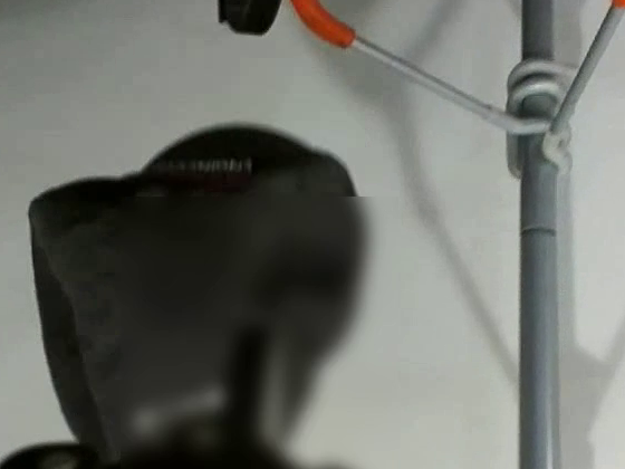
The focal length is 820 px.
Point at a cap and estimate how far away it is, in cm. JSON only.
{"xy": [192, 294], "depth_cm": 29.0}
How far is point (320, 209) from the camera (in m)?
0.327
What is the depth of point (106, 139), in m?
1.065
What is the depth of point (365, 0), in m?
1.010
